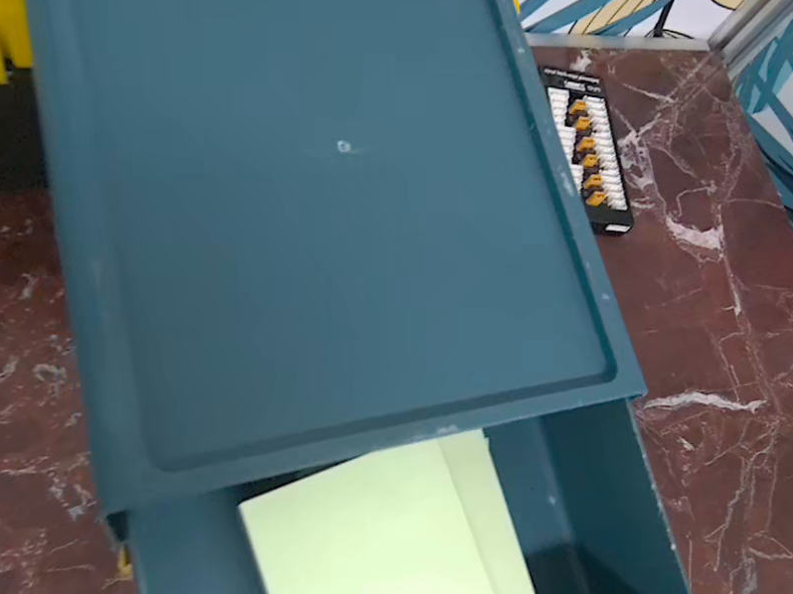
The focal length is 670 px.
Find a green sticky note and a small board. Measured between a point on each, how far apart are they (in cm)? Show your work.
Green sticky note: pixel (365, 546), depth ≈ 23.4 cm
Small board: pixel (583, 119), depth ≈ 57.9 cm
Offset across the image ≈ 32.5 cm
Depth offset = 57.9 - 23.4 = 34.5 cm
Distance = √(offset across the image² + depth offset²) = √(32.5² + 34.5²) = 47.4 cm
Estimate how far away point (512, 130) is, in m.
0.263
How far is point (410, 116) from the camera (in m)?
0.248
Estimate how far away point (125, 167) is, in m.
0.204
